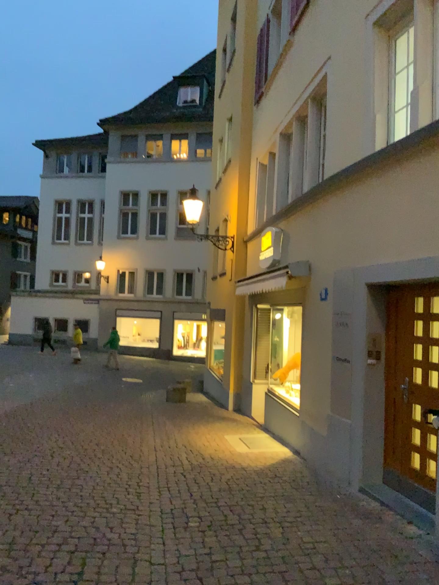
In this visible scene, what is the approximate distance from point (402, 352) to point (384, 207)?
4.53 feet

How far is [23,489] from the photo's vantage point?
4.15 m

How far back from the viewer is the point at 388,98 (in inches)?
187

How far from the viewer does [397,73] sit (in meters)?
4.68

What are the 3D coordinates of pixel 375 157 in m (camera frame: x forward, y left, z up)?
(4.68, -1.51, 1.24)

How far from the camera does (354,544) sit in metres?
3.44

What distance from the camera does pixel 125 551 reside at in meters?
3.24

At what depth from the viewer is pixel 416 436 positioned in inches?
174

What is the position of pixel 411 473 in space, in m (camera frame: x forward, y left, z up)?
(4.45, -1.77, -1.71)

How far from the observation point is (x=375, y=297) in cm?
497

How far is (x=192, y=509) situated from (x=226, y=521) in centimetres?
36

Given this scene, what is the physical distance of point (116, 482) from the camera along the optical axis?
4602 millimetres

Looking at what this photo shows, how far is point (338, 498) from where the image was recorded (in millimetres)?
4410

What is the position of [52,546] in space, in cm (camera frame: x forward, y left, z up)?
(319, 109, -171)
